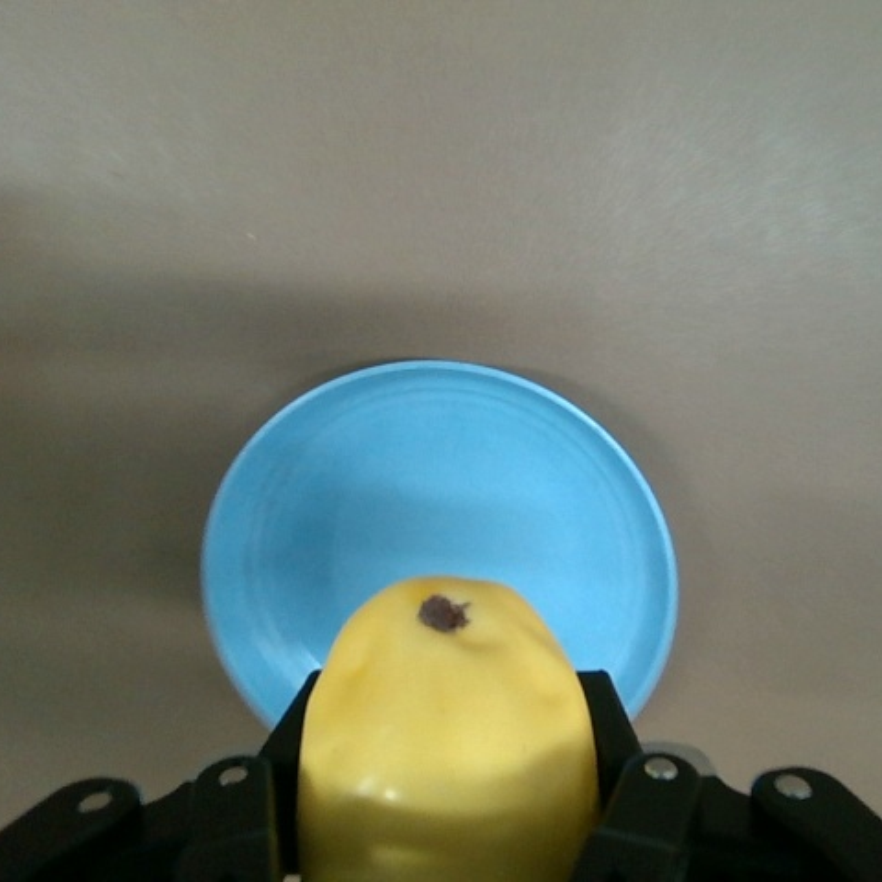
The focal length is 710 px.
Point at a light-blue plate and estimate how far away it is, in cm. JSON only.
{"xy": [440, 497], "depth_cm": 29.7}
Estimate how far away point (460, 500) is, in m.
0.297
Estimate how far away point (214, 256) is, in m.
0.284
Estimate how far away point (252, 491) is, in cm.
29.1
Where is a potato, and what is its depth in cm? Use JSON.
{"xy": [443, 745], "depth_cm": 11.4}
